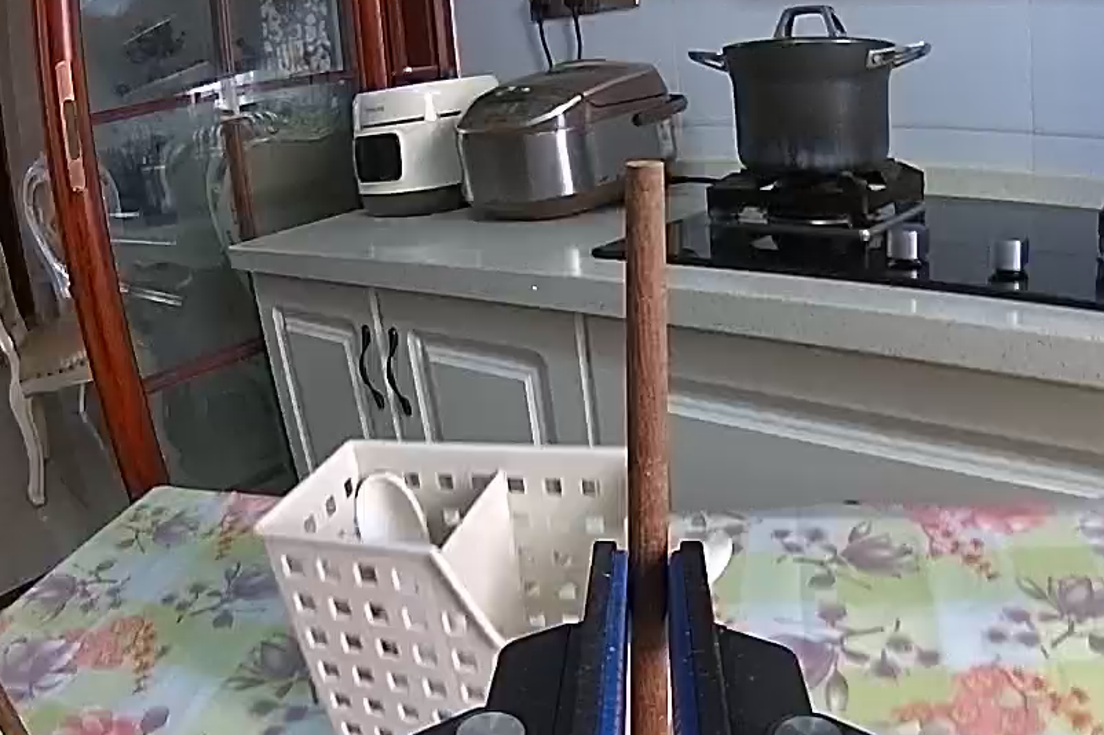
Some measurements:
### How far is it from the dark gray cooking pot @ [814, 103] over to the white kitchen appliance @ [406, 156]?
roughly 71.6 centimeters

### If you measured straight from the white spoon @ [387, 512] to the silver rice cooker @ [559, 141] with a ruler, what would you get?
roughly 87.4 centimeters

